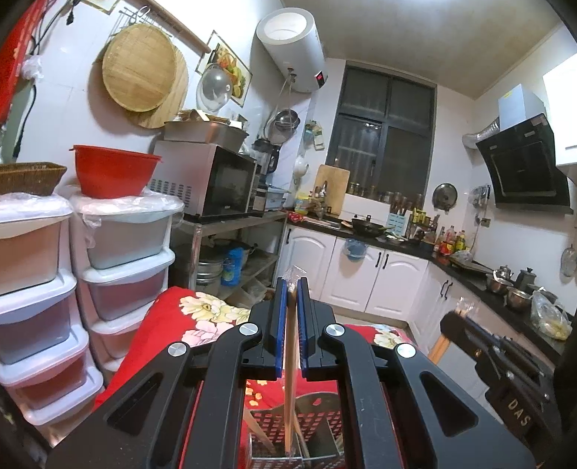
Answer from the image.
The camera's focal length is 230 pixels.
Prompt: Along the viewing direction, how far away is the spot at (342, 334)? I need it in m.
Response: 0.074

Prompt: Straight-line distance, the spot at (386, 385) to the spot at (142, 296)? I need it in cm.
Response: 72.0

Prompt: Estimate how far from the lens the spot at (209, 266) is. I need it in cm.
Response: 85.4

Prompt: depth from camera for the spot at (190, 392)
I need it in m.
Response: 0.056

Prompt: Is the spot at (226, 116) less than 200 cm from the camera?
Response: Yep.

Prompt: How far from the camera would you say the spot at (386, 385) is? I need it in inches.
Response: 2.4

